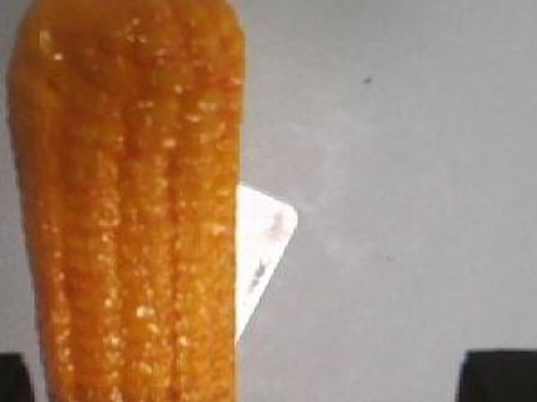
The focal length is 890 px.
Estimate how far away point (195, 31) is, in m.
0.157
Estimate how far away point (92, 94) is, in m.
0.153
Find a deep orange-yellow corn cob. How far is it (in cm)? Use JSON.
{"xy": [125, 78], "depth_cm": 15.3}
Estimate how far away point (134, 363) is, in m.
0.172
